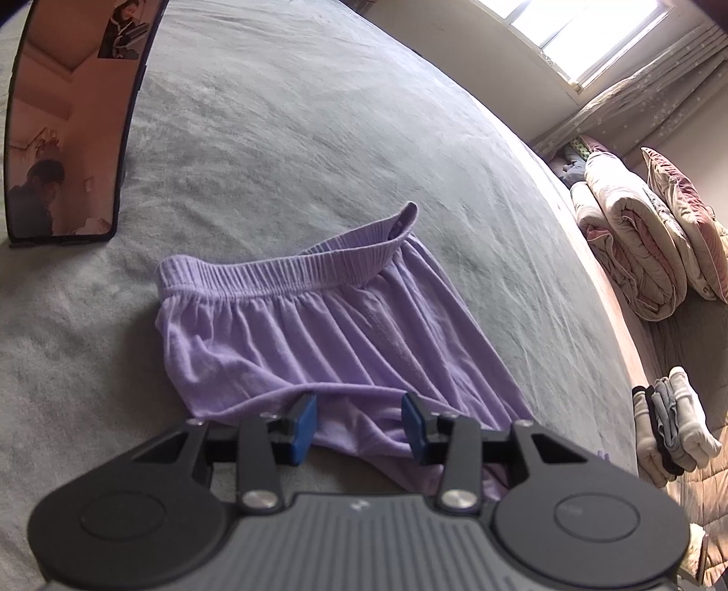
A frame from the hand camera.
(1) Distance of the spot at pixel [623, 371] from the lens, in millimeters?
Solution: 543
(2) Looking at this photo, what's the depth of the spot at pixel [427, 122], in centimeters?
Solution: 54.4
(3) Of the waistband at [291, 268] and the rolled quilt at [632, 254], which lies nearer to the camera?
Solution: waistband
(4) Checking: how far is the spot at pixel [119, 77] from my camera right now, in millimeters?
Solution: 98
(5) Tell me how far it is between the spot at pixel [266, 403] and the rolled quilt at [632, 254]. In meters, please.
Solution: 1.196
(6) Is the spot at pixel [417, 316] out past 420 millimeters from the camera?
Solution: No.
